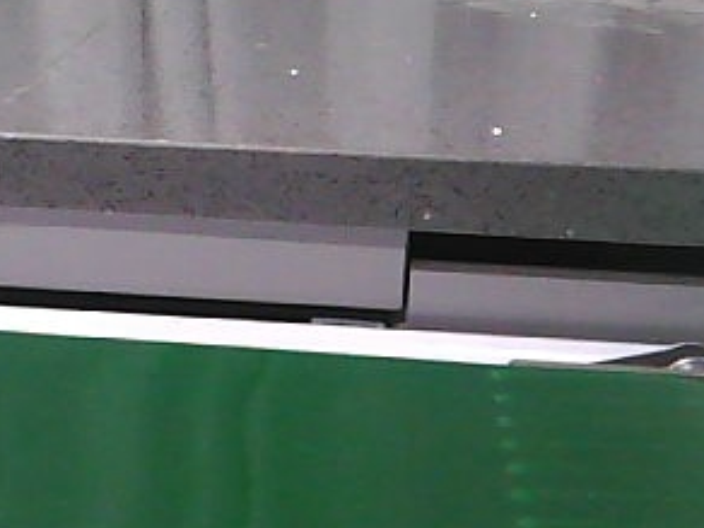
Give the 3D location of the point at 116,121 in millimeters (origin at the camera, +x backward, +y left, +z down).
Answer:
(-615, 123, -74)

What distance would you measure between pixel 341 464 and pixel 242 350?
82mm

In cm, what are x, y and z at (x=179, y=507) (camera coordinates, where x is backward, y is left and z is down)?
(-34.0, 5.0, 7.1)

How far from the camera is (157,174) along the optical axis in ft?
1.924

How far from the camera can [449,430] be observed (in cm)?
39.1

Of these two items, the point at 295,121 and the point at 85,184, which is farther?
the point at 295,121

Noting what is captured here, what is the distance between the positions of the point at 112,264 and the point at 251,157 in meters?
0.099

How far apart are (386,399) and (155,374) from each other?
8.1cm

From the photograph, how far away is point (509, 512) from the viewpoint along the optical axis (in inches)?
13.73

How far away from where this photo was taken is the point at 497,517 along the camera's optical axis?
1.134 ft

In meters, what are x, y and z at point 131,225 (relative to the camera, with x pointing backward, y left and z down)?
(-0.608, 0.114, -0.020)

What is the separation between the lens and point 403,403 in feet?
1.325

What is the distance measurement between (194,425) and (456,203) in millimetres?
246

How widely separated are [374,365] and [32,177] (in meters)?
0.246

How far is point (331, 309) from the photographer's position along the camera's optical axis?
2.070 ft

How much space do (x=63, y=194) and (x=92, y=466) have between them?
10.34 inches

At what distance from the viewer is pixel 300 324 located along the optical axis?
2.057ft

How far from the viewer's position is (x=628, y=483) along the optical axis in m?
0.368

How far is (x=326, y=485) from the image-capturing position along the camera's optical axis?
0.356 metres
